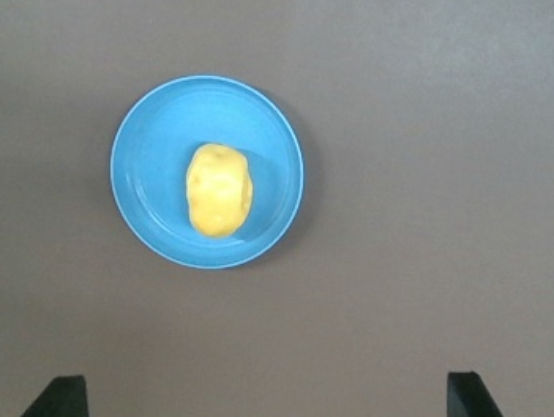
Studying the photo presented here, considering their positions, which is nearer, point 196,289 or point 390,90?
point 390,90

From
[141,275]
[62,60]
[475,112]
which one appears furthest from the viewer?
[141,275]

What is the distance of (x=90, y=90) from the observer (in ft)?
2.109

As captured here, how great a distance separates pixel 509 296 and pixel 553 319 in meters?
0.053

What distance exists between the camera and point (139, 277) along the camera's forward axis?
2.242ft

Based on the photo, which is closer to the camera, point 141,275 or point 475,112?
point 475,112

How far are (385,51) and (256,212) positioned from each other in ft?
0.690

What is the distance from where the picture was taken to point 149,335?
698 millimetres

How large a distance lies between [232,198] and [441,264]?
22.9 centimetres

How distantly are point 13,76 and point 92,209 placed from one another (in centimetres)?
16.3

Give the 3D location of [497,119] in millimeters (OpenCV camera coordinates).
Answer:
(221, -89, 596)

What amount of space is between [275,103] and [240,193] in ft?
0.332

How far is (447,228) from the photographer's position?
0.628 meters

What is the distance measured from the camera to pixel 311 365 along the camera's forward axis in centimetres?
68.2

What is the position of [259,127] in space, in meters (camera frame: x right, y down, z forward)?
(-0.017, -0.083, 0.621)

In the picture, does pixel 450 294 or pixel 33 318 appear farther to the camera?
pixel 33 318

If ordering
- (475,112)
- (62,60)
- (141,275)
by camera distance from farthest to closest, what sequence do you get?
(141,275)
(62,60)
(475,112)

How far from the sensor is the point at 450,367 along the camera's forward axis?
662 millimetres

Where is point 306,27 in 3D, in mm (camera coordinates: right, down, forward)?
(30, -181, 599)

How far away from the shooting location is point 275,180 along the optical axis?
2.068 feet

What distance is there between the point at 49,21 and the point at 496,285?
54.0cm

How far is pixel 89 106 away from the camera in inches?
25.45

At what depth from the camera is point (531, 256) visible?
0.623 meters
